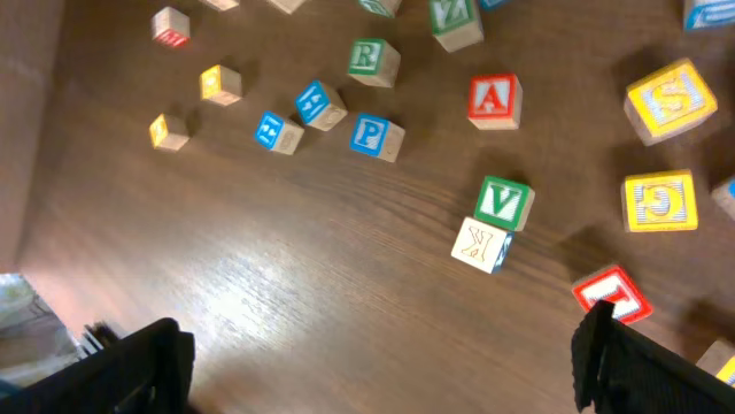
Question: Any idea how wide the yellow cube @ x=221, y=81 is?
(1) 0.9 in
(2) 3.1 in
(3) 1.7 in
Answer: 3

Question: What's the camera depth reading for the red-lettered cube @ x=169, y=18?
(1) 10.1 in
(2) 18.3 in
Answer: 2

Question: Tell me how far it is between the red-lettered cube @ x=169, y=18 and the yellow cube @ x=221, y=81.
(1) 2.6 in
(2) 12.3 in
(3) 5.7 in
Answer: 3

